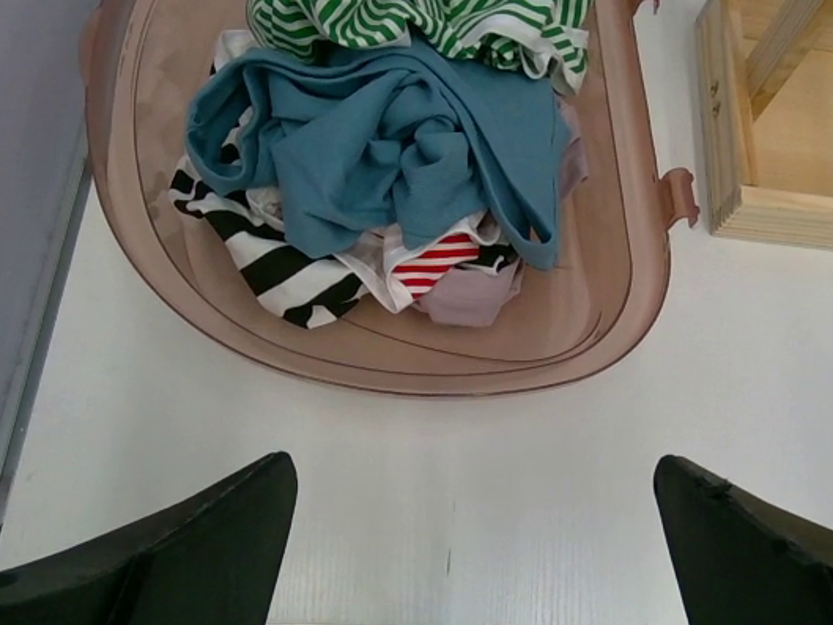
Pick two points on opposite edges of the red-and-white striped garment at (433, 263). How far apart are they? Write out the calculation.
Physical size ≈ 5.1 cm
Edges: (404, 284), (471, 238)
Size in the image = √((471 - 404)² + (284 - 238)²) = 81 px
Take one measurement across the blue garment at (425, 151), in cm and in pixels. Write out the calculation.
Physical size ≈ 23.3 cm
Edges: (186, 140), (560, 158)
Size in the image = √((560 - 186)² + (158 - 140)²) = 374 px
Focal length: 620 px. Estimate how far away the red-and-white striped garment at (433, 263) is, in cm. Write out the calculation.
Depth = focal length · physical size / size in the image = 620 · 5.1 / 81 = 39.0 cm
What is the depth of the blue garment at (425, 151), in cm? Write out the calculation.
Depth = focal length · physical size / size in the image = 620 · 23.3 / 374 = 38.6 cm
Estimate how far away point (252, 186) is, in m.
0.38
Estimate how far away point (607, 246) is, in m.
0.43
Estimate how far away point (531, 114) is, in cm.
39.5
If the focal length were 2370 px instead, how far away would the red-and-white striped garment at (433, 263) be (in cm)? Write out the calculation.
Depth = focal length · physical size / size in the image = 2370 · 5.1 / 81 = 149.2 cm
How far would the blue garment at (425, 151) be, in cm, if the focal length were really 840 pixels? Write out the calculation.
Depth = focal length · physical size / size in the image = 840 · 23.3 / 374 = 52.3 cm
